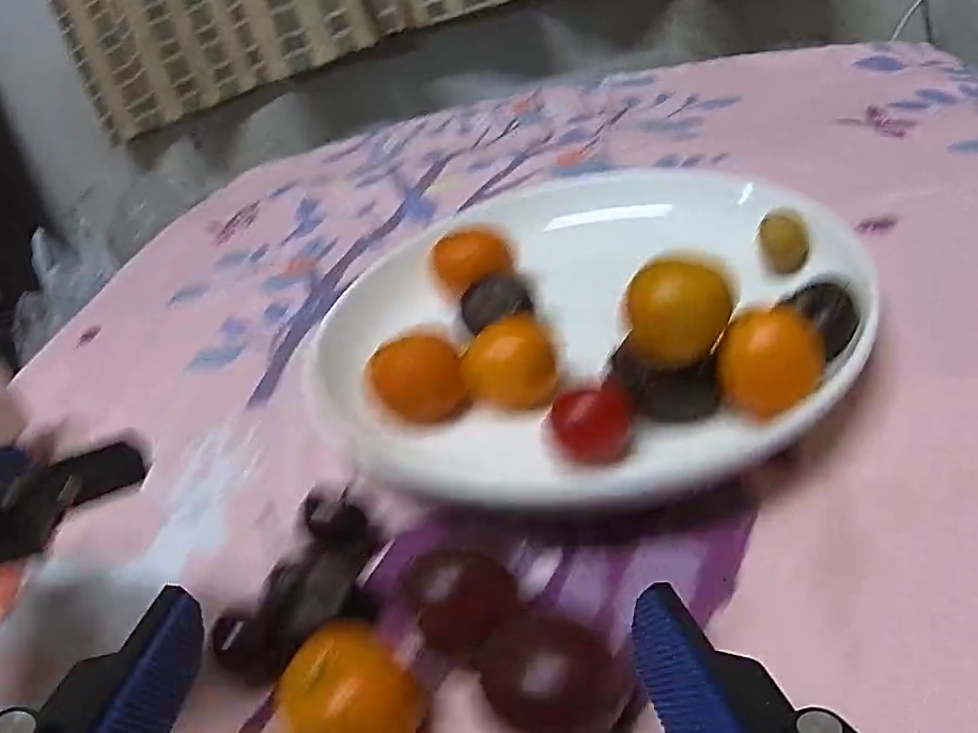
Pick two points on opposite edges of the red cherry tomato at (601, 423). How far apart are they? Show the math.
Actual size: about 2.9 cm
Endpoints: (552, 435), (633, 416)
Size in pixels = sqrt((633 - 552)^2 + (435 - 416)^2) = 83 px
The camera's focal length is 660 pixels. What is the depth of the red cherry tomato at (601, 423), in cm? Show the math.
Depth = focal length * actual size / size in pixels = 660 * 2.9 / 83 = 23.1 cm
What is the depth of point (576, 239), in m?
0.36
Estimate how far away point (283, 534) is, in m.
0.27
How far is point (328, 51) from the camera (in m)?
1.00
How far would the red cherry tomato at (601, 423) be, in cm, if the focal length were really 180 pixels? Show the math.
Depth = focal length * actual size / size in pixels = 180 * 2.9 / 83 = 6.3 cm
